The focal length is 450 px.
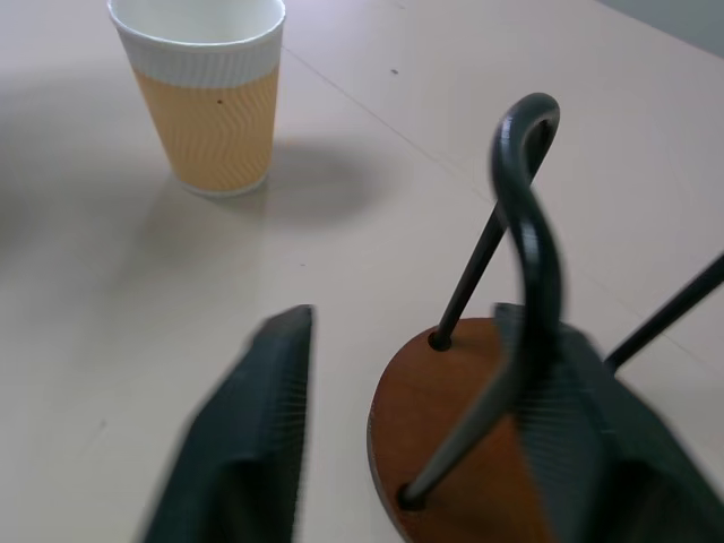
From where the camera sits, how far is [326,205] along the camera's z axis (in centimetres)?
25.8

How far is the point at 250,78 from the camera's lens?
0.200 meters

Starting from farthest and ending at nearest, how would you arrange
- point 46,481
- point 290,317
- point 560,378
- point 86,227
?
point 86,227, point 46,481, point 290,317, point 560,378

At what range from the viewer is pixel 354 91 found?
337mm

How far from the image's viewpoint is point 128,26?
194mm

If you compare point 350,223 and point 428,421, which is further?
point 350,223

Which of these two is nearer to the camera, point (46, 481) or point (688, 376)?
point (46, 481)

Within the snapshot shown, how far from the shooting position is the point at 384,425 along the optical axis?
6.80 inches

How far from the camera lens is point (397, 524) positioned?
0.508ft

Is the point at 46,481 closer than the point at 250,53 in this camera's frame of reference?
Yes

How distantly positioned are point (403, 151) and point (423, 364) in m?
0.163

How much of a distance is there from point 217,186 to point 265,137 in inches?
1.48

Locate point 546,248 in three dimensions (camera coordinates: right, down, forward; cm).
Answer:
(2.9, -0.4, 6.7)

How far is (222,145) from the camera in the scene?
0.724 feet

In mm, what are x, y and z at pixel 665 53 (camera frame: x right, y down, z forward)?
(321, -229, 459)

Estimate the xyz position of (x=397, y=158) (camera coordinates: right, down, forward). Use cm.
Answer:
(2.7, -7.5, 29.3)

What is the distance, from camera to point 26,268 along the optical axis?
203 mm

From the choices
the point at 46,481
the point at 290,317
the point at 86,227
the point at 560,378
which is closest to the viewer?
the point at 560,378

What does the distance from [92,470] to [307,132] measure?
224 mm

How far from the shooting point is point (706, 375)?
0.216 meters

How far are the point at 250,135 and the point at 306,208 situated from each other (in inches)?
2.02

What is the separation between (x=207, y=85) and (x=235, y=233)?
2.92 inches

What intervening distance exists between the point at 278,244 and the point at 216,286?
0.040 m
